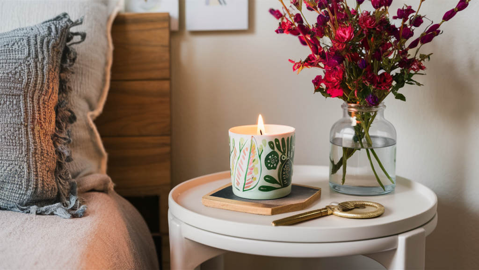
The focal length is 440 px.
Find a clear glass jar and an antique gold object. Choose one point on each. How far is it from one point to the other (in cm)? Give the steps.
Clear glass jar: at (362, 152), depth: about 57.8 cm
Antique gold object: at (338, 211), depth: about 50.6 cm
Offset across the image: about 8.2 cm
Depth offset = 57.8 - 50.6 = 7.2 cm
Straight-line distance = sqrt(offset across the image^2 + depth offset^2) = sqrt(8.2^2 + 7.2^2) = 10.9 cm
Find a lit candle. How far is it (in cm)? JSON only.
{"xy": [261, 160], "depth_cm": 52.1}
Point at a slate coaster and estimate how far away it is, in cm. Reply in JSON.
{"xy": [262, 206], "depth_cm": 50.6}
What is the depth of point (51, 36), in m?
0.58
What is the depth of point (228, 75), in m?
0.80
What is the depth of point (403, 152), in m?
0.75
